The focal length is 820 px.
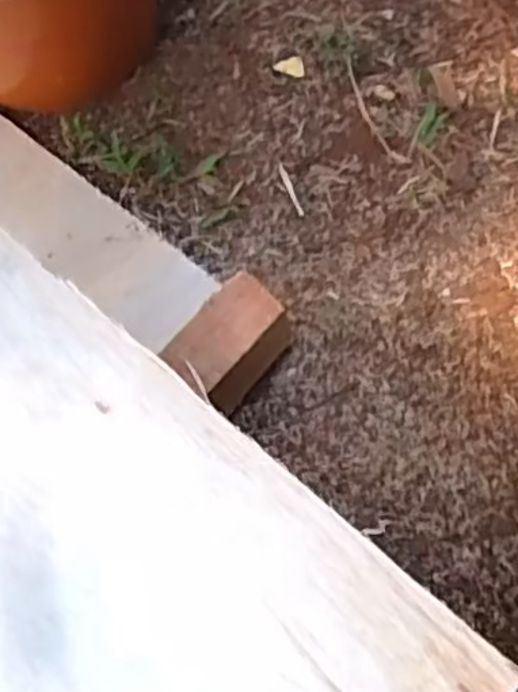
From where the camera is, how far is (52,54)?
516 millimetres

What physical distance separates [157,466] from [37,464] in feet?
0.191

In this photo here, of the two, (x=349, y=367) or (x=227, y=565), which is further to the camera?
(x=349, y=367)

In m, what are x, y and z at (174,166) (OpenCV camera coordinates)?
(-0.059, -0.125, 0.560)

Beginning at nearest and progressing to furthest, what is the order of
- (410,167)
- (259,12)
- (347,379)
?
(347,379) → (410,167) → (259,12)

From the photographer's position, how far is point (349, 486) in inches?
18.60

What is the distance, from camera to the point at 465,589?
1.494ft

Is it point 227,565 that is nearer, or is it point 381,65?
point 227,565

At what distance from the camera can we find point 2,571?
369 millimetres

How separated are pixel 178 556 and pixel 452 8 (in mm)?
468

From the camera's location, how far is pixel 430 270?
52.6 centimetres

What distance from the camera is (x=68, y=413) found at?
15.46 inches

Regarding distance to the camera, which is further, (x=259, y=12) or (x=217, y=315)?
(x=259, y=12)

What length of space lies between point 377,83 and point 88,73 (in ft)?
0.680

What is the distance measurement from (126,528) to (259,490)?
62 mm

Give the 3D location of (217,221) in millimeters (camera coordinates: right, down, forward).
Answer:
(-28, -84, 546)

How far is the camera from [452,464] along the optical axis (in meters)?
0.479

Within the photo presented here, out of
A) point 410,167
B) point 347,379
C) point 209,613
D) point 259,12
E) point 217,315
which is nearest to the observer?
point 209,613

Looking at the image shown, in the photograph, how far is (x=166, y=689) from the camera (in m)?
0.346

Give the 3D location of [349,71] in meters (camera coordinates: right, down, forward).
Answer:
(0.066, -0.203, 0.594)

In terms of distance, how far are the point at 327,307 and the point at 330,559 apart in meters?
0.192

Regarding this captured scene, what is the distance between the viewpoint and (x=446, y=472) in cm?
47.7

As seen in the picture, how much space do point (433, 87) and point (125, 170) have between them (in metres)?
0.230
